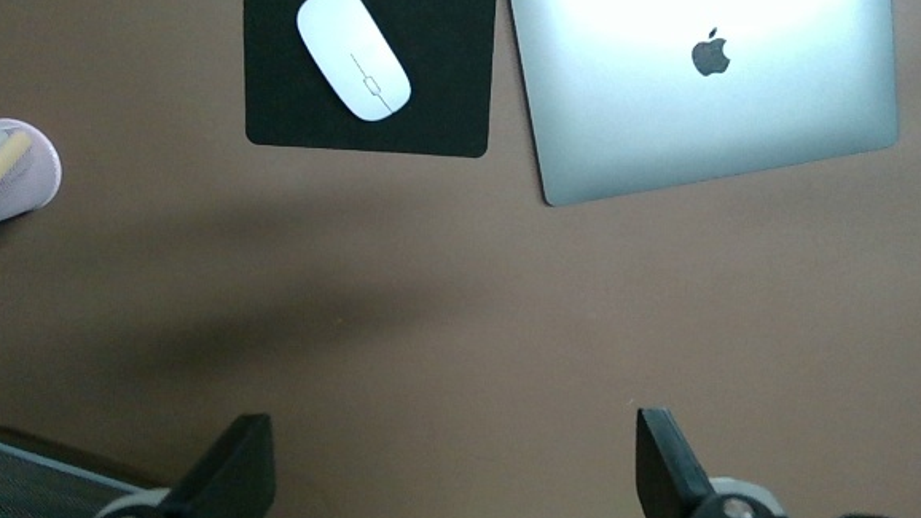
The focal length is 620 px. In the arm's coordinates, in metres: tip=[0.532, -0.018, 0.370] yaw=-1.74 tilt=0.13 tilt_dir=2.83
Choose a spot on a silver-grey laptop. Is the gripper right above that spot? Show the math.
Silver-grey laptop: at (717, 45)
Going straight down, the gripper lands at: (493, 168)
Gap right in the image ≈ 0.185 m
Gap up in the image ≈ 0.100 m
Image right, in the arm's axes = (cos(yaw), sin(yaw)) = (cos(-1.74), sin(-1.74)) = (-0.168, -0.986)
Image up, in the arm's axes = (-sin(yaw), cos(yaw)) = (0.986, -0.168)
Move = gap right × image right + gap up × image up = 0.185 × (-0.168, -0.986) + 0.100 × (0.986, -0.168) = (0.068, -0.199) m
Target = tip + move = (0.532, -0.018) + (0.068, -0.199) = (0.600, -0.217) m
Distance to move = √(0.068² + (-0.199)²) = 0.210 m
Lined up (within 0.02 m)? 0.210 ≥ 0.02, so no
